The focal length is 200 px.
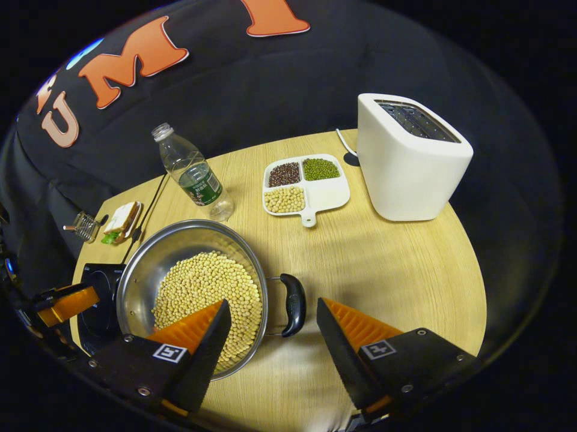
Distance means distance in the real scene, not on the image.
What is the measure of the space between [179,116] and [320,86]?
403mm

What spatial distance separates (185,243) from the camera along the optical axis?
296 mm

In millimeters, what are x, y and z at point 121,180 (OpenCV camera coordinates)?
(-756, -193, 616)

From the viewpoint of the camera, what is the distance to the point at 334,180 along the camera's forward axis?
1.178 ft

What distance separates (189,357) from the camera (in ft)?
0.19

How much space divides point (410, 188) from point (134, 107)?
734mm

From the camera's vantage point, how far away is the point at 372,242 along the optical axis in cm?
27.4

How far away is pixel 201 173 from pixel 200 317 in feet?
0.82

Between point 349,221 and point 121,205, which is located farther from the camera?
point 121,205

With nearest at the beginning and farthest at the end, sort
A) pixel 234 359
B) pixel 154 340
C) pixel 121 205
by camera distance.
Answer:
1. pixel 154 340
2. pixel 234 359
3. pixel 121 205

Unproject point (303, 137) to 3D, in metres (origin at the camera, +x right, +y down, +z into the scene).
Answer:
(0.046, -0.255, 0.511)

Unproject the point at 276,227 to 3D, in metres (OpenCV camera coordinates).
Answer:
(-0.021, 0.023, 0.328)

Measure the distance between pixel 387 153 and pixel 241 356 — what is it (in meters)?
0.34

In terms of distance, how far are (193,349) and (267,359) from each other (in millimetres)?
186

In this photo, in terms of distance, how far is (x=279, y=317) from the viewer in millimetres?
230

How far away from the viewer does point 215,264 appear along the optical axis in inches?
11.28

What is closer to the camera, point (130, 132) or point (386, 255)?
point (386, 255)

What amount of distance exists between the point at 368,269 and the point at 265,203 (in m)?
0.21

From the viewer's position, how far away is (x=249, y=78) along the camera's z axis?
1.174 feet

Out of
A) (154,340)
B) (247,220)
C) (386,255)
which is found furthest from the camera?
(247,220)

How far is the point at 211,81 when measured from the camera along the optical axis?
0.35 metres

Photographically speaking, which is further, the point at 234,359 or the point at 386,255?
the point at 386,255

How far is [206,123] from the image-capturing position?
0.46 meters
